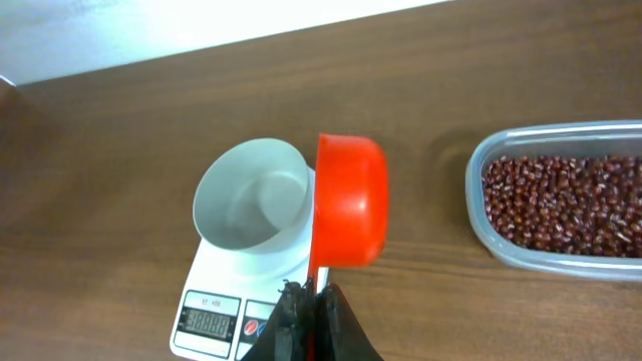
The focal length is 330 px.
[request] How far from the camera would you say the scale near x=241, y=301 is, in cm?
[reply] 32.2
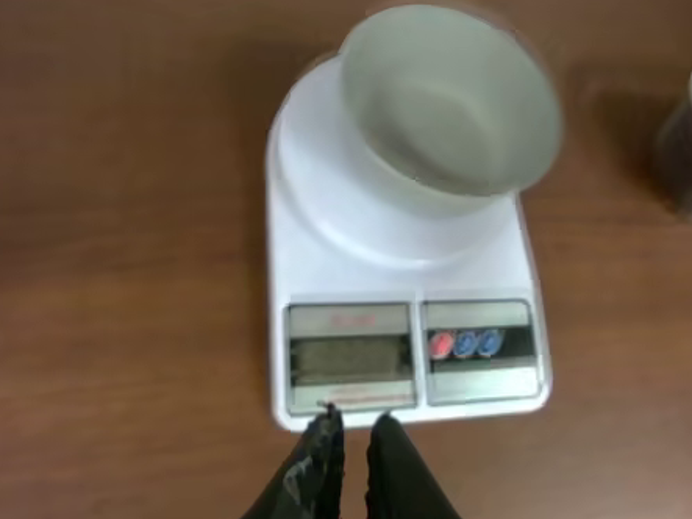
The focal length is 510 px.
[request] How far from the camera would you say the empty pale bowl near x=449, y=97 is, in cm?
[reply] 30.8
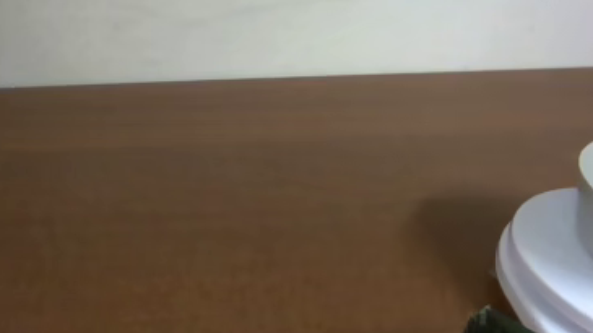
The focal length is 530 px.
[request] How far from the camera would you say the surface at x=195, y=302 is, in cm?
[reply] 32.5
